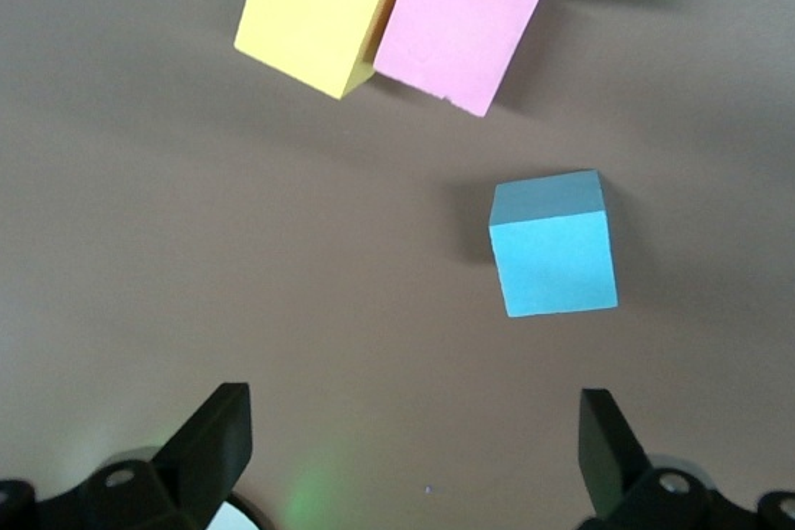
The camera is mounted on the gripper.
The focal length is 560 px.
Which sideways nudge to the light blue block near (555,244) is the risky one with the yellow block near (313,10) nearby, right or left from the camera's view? left
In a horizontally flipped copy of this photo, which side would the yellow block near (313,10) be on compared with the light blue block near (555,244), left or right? right
